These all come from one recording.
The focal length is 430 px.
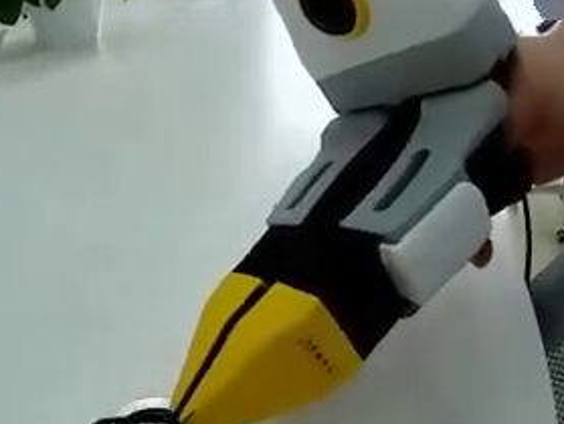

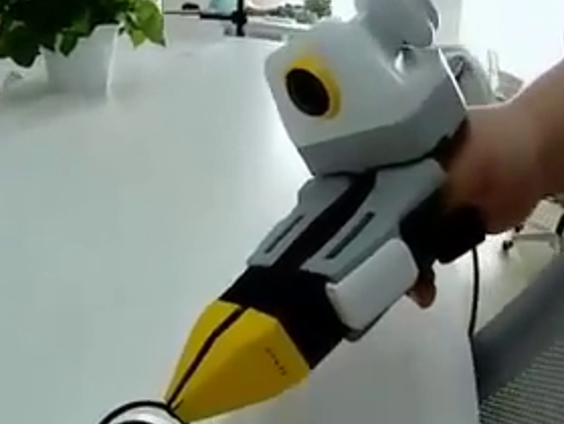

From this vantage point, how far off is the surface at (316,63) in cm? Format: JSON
{"answer_cm": 16.4}
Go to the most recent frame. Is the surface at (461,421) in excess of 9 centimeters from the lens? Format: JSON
{"answer": true}
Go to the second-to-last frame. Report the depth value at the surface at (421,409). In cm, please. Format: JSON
{"answer_cm": 16.1}
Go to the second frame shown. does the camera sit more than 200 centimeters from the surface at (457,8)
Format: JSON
{"answer": true}
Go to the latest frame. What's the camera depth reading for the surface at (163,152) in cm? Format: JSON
{"answer_cm": 48.4}
